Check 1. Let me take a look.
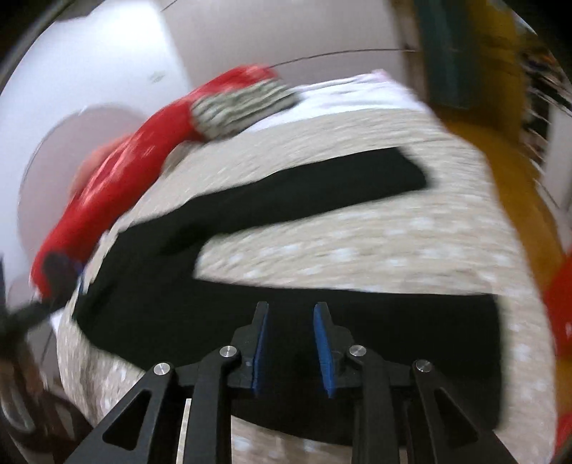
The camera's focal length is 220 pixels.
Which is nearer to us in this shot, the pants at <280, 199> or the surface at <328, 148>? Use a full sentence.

Weighing the pants at <280, 199> against the surface at <328, 148> for camera distance, the nearer is the pants at <280, 199>.

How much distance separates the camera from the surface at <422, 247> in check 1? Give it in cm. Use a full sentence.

From the lens, the surface at <422, 247> in check 1 is about 18.1 cm away.

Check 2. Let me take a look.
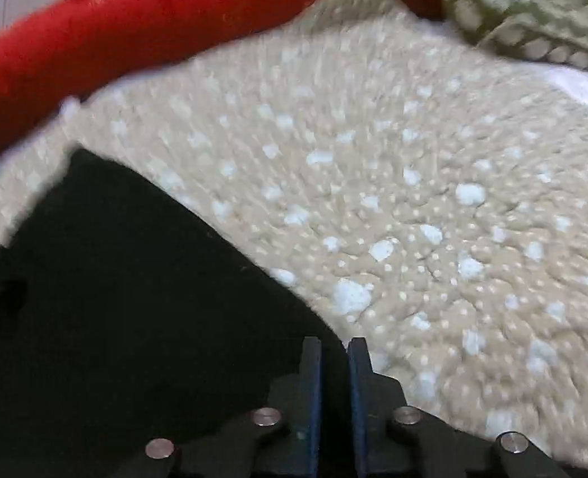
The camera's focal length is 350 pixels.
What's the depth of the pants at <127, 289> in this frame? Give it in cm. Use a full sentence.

From the viewpoint of this photo, the pants at <127, 289> are 16.3 cm away.

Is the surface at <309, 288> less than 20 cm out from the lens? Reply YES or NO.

YES

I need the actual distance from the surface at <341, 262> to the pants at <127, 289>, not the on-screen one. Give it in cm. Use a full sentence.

In the real scene, the surface at <341, 262> and the pants at <127, 289> are separated by 10.9 cm, point to point.

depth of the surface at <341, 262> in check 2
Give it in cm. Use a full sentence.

The distance from the camera to the surface at <341, 262> in check 2 comes out to 16.1 cm.

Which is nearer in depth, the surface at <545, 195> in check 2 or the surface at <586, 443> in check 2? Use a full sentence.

Between the surface at <545, 195> in check 2 and the surface at <586, 443> in check 2, the lens is nearest to the surface at <586, 443> in check 2.

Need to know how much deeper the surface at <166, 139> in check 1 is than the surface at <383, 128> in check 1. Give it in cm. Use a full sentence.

The camera's distance to the surface at <166, 139> in check 1 is greater than its distance to the surface at <383, 128> in check 1 by 23.7 cm.

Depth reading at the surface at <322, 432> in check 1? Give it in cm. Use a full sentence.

From the lens, the surface at <322, 432> in check 1 is about 11.0 cm away.

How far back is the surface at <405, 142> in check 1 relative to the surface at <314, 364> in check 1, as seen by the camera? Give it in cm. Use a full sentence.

The depth of the surface at <405, 142> in check 1 exceeds that of the surface at <314, 364> in check 1 by 16.5 cm.

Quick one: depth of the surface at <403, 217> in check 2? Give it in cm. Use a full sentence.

From the lens, the surface at <403, 217> in check 2 is about 17.4 cm away.

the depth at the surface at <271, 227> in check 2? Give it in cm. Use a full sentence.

The distance between the lens and the surface at <271, 227> in check 2 is 18.0 cm.

